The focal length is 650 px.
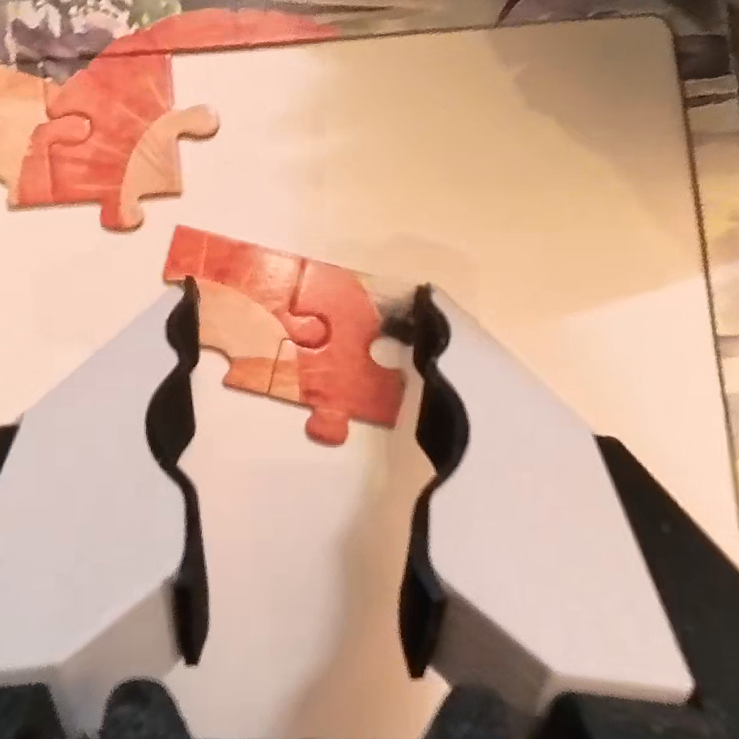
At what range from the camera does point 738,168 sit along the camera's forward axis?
0.561 ft

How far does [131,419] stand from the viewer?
9.0 centimetres

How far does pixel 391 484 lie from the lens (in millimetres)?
158

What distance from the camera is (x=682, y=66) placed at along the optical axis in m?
0.170

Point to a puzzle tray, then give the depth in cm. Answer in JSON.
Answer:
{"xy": [711, 242], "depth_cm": 17.0}

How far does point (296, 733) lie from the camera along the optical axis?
15.3cm

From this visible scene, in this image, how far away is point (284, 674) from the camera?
6.04 inches
